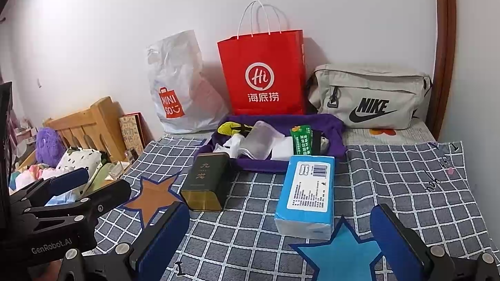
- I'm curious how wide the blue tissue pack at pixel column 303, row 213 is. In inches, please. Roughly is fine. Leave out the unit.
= 3
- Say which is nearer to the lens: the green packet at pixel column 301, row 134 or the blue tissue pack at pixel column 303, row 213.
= blue tissue pack
